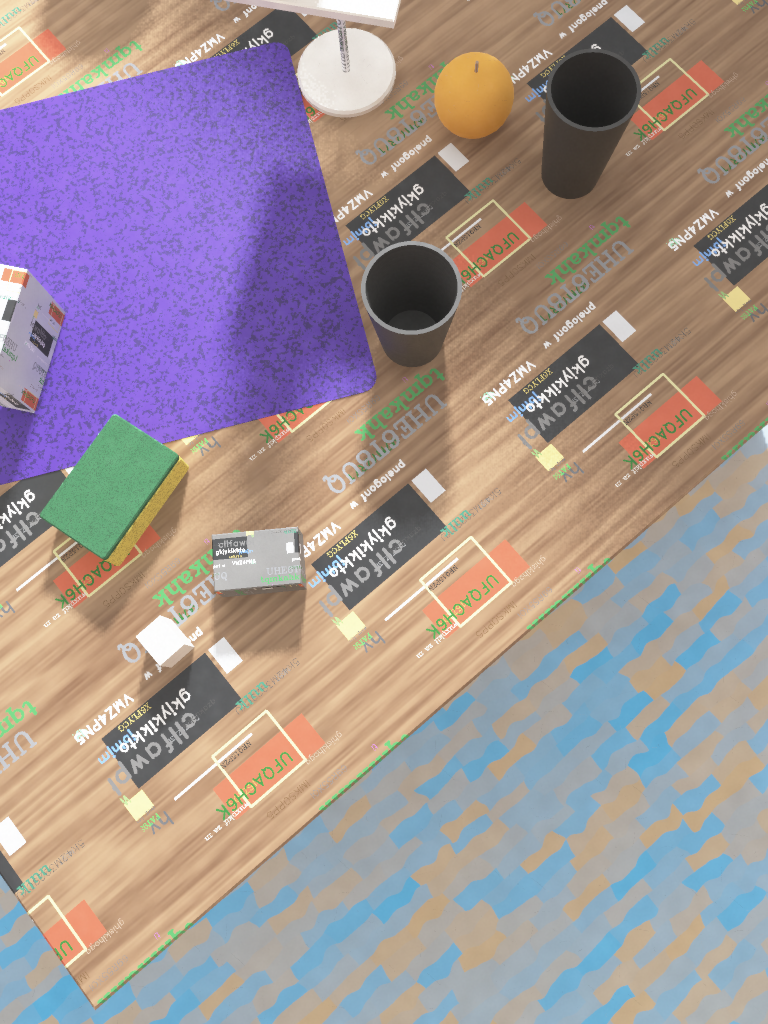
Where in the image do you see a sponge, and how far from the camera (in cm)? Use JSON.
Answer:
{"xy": [115, 490], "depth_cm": 65.9}

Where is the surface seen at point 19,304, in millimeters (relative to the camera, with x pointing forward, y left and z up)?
(655, 260, 148)

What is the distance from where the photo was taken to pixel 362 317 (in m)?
0.719

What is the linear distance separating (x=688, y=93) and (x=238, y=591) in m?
0.541

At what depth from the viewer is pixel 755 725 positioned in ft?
4.109

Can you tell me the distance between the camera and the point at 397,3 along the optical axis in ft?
1.971

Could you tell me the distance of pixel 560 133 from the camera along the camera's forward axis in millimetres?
651

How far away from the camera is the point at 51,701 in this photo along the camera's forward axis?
0.665 meters

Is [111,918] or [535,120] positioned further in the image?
[535,120]

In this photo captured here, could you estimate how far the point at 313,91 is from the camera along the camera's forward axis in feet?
2.474

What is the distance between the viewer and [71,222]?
0.745 m

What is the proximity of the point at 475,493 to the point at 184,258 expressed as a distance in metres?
0.300

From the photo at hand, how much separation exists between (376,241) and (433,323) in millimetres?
85

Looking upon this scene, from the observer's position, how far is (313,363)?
2.335 feet

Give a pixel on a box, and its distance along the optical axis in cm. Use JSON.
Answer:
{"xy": [258, 562], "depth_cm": 64.8}

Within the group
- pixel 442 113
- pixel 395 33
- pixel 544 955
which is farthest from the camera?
pixel 544 955

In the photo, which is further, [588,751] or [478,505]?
[588,751]

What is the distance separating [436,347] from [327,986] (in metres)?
0.917

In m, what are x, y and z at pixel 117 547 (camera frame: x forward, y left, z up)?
(0.658, 0.191, -0.025)
